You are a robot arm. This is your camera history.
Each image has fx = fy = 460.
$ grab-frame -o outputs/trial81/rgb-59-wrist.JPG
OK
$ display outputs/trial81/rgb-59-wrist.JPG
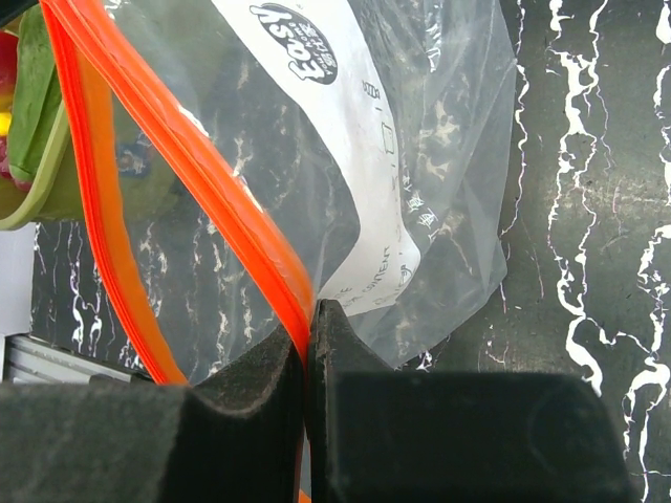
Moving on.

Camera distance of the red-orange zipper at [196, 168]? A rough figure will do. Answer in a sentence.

The distance from the camera to the red-orange zipper at [196, 168] is 10 cm.

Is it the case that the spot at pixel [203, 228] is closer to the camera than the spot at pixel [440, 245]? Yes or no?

no

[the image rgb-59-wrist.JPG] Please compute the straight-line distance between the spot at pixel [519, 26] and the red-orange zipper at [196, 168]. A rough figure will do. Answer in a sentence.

The distance separating the spot at pixel [519, 26] and the red-orange zipper at [196, 168] is roughly 35 cm.

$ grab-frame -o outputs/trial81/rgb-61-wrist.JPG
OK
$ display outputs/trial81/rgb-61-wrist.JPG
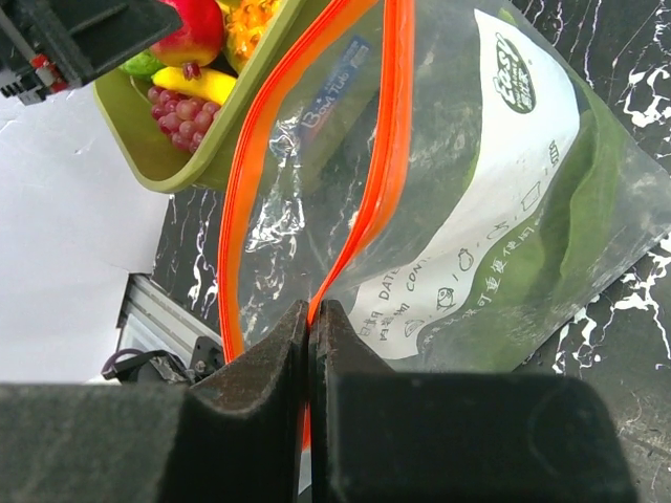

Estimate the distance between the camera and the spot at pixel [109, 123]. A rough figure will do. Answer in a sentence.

Seen from the camera, the spot at pixel [109, 123] lies at a depth of 45 cm.

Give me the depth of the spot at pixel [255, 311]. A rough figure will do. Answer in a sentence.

Measured from the camera, the spot at pixel [255, 311] is 19 cm away.

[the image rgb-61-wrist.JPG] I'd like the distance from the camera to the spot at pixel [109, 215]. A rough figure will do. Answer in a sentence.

The spot at pixel [109, 215] lies at roughly 67 cm from the camera.

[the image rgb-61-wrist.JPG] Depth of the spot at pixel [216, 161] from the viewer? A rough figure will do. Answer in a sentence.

The camera sees the spot at pixel [216, 161] at a depth of 37 cm.

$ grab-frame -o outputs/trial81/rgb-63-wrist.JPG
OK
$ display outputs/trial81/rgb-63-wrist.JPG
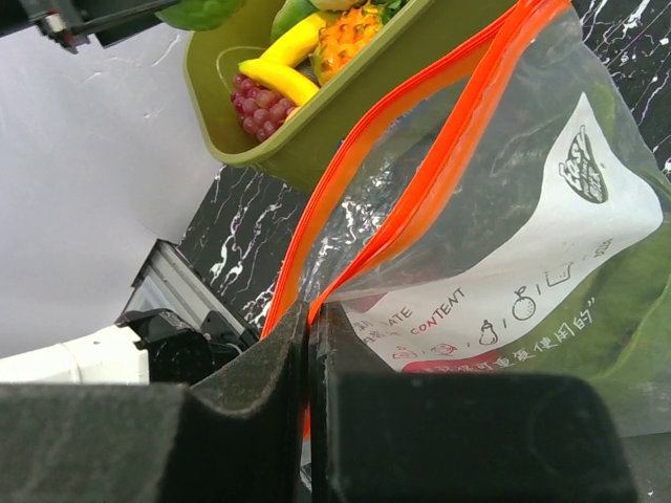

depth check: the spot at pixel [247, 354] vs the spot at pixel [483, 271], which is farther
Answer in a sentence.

Of the spot at pixel [247, 354] and the spot at pixel [483, 271], the more distant from the viewpoint is the spot at pixel [483, 271].

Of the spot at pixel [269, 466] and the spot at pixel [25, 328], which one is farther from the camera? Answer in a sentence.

Of the spot at pixel [25, 328] and the spot at pixel [269, 466], the more remote from the camera is the spot at pixel [25, 328].

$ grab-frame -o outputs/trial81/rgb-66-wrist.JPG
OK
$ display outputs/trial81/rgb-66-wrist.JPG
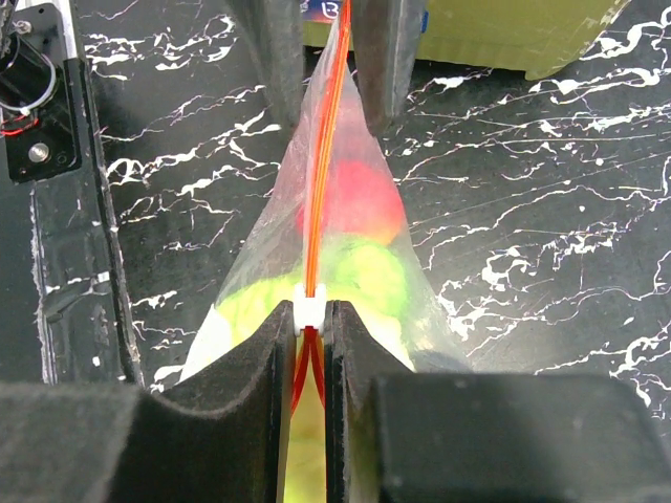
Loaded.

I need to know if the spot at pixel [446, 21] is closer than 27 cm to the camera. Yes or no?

no

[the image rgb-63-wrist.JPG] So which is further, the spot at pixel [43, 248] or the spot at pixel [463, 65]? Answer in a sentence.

Between the spot at pixel [43, 248] and the spot at pixel [463, 65], the one lying at greater depth is the spot at pixel [43, 248].

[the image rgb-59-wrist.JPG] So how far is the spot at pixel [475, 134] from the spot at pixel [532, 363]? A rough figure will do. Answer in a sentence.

The spot at pixel [532, 363] lies at a distance from the spot at pixel [475, 134] of about 18 cm.

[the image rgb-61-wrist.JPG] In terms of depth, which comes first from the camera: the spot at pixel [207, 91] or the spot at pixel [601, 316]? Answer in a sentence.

Weighing the spot at pixel [207, 91] against the spot at pixel [601, 316] for camera distance, the nearer is the spot at pixel [601, 316].

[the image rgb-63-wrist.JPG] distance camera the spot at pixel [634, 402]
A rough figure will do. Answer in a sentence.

The spot at pixel [634, 402] is at a depth of 30 cm.

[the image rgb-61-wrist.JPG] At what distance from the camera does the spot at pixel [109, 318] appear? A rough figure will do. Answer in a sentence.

The camera sees the spot at pixel [109, 318] at a depth of 73 cm.

